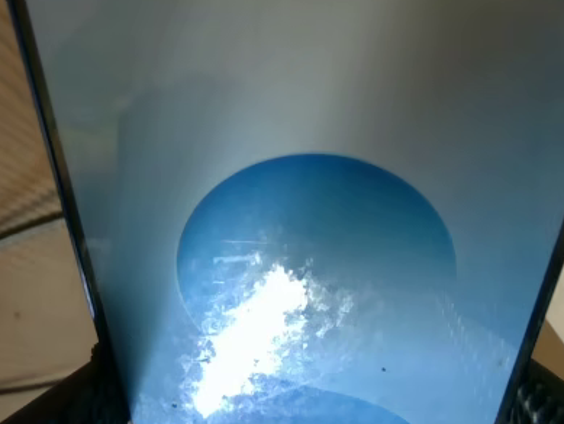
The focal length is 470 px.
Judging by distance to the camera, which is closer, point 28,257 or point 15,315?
point 28,257

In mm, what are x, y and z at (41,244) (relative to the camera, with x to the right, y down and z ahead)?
(-95, 13, 193)

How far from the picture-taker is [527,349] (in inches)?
2.96

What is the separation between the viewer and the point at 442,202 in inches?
2.59

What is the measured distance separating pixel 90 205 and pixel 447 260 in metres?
0.05

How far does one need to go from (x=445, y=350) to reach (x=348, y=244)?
0.085 feet

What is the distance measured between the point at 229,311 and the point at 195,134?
0.095ft

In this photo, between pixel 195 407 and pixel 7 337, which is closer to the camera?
pixel 195 407

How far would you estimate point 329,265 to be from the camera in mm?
72

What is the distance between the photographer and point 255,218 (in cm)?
6.9

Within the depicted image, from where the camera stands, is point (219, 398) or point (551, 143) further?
point (219, 398)

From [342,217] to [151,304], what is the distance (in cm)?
3.4

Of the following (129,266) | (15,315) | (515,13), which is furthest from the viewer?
(15,315)

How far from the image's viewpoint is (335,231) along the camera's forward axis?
69 mm

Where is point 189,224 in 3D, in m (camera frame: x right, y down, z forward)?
(-0.014, 0.002, 0.071)

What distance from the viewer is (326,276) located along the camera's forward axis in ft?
0.24

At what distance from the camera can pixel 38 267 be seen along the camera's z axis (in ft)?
0.68

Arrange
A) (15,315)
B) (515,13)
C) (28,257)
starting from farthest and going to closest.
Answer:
(15,315) > (28,257) > (515,13)

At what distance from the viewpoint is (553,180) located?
0.06 metres

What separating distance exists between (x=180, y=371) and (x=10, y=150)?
0.10 m

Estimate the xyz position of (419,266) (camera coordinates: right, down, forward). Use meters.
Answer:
(0.021, 0.008, 0.070)

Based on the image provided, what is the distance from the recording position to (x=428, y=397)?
8.1 cm
